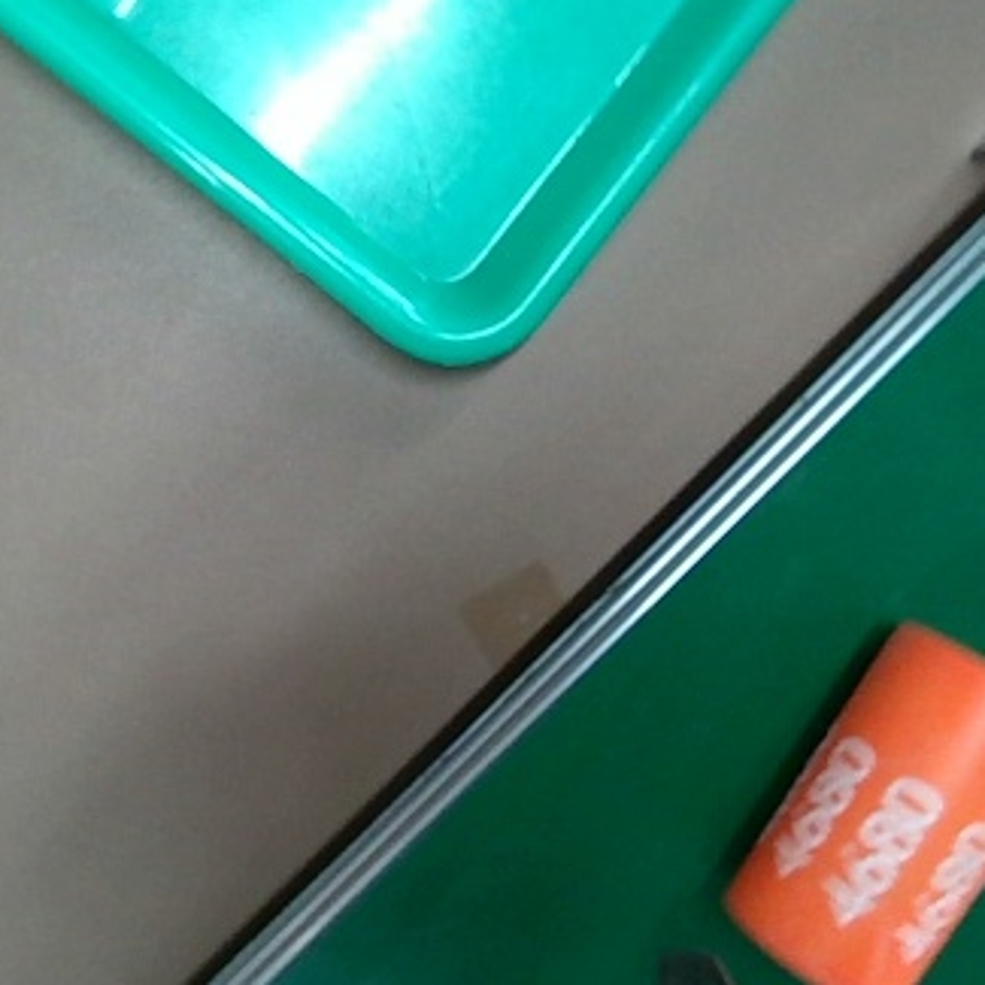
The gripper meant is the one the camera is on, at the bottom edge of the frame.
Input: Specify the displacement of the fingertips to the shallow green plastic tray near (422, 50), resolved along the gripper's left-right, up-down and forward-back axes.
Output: Right: 0.019 meters, then up: 0.179 meters, then forward: 0.178 meters
